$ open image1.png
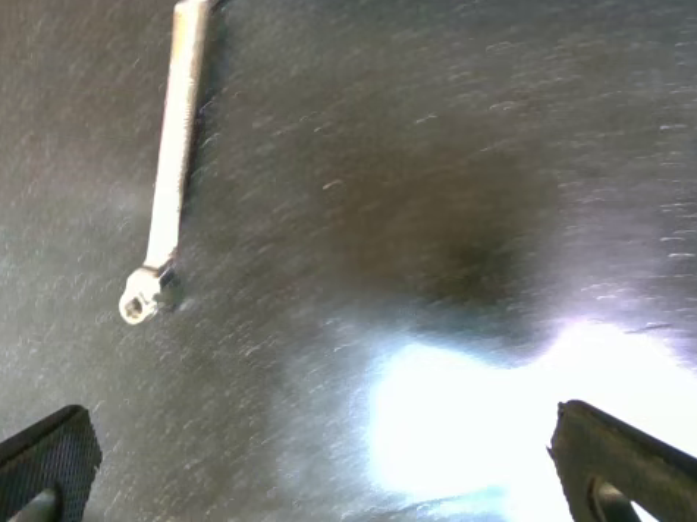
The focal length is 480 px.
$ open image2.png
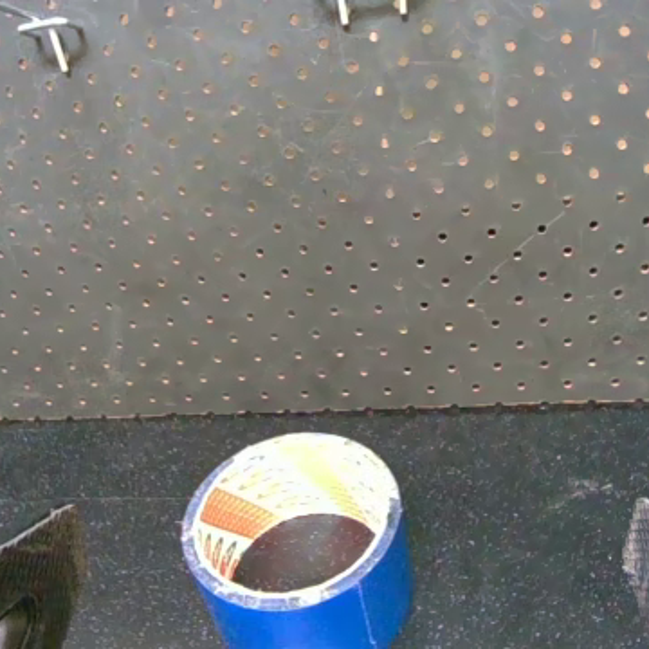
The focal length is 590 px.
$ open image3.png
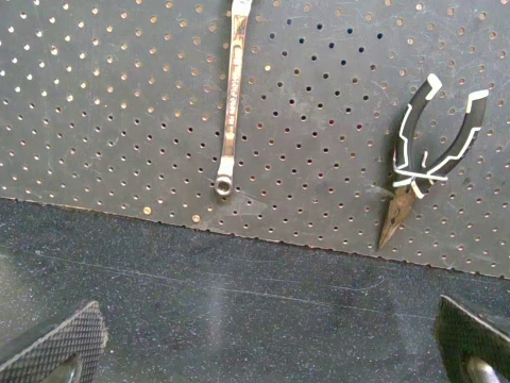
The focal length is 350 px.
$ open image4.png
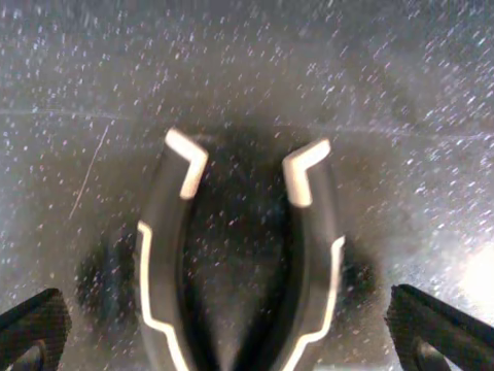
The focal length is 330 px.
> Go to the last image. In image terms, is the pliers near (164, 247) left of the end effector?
Yep.
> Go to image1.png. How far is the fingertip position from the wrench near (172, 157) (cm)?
19.0 centimetres.
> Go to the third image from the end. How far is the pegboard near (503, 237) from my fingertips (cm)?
23.3 centimetres.
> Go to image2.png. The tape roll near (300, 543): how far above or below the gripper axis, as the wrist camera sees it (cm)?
Down: 15.3 centimetres.
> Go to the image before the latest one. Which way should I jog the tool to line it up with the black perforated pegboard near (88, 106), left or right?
Left.
